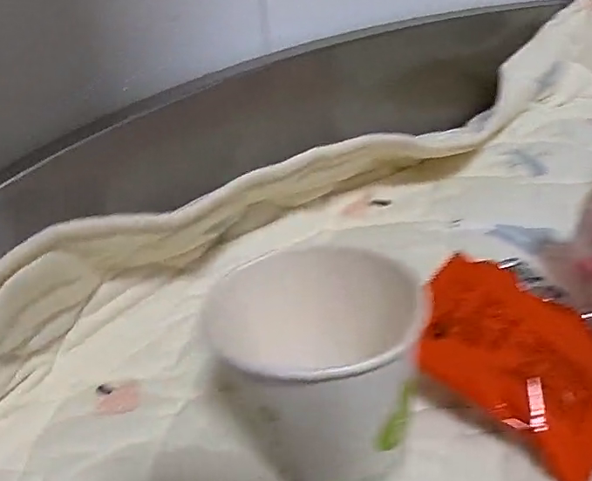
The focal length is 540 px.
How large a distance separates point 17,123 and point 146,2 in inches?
3.76

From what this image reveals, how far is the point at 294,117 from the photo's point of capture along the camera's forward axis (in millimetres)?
362

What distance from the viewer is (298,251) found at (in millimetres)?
198

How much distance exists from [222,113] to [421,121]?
0.19 m

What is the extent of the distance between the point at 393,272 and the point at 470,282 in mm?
60

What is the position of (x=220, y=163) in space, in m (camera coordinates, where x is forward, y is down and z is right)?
(0.338, -0.049, -0.049)

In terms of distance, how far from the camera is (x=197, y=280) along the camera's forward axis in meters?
0.32

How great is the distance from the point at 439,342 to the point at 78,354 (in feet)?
0.66

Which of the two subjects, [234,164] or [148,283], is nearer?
[148,283]

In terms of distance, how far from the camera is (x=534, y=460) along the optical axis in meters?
0.19

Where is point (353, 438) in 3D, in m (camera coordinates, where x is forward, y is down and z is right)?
(0.160, 0.062, 0.017)

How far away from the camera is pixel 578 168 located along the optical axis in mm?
394

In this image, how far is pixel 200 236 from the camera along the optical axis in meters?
0.30

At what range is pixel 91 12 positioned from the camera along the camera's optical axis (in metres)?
0.27

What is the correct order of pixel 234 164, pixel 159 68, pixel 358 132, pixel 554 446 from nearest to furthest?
pixel 554 446 < pixel 159 68 < pixel 234 164 < pixel 358 132

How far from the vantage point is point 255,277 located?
194 mm

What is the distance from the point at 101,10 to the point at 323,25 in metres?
0.16

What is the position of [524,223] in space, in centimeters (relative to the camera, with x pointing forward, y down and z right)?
(33.4, -1.4, 14.9)

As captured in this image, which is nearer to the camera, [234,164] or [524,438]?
[524,438]

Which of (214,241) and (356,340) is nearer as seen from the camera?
(356,340)

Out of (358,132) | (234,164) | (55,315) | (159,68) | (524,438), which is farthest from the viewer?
(358,132)

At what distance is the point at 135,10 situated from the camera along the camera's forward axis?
0.28m

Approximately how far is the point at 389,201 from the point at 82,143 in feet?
0.68
